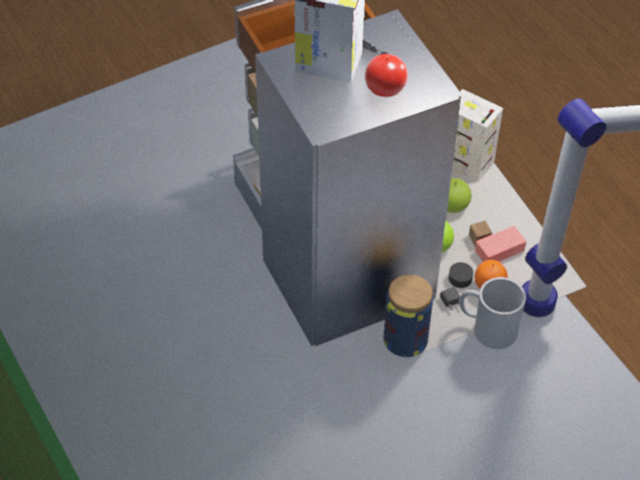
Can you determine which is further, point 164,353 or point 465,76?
point 465,76

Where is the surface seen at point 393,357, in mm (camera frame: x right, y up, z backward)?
(135, -216, -2511)

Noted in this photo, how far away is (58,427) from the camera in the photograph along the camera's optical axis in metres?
2.411

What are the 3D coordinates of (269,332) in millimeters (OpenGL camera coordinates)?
(-94, -172, -2543)

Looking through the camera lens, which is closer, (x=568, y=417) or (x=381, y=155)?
(x=381, y=155)

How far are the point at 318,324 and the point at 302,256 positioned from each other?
0.533ft

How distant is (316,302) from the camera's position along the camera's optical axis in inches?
95.12

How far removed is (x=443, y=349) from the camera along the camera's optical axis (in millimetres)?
2523

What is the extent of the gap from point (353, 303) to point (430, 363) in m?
0.183

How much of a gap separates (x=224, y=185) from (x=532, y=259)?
66.3 cm

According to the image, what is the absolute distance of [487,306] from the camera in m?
2.446

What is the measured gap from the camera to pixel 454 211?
270.0 centimetres

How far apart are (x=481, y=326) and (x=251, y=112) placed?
0.571 meters

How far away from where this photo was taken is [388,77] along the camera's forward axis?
2119 millimetres

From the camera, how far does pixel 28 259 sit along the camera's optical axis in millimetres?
2645

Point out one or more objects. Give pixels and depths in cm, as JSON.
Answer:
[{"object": "block", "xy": [501, 245], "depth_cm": 263.6}, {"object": "mug", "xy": [492, 322], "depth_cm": 246.4}]

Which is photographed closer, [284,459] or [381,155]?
[381,155]

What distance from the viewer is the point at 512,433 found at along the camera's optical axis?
2412mm
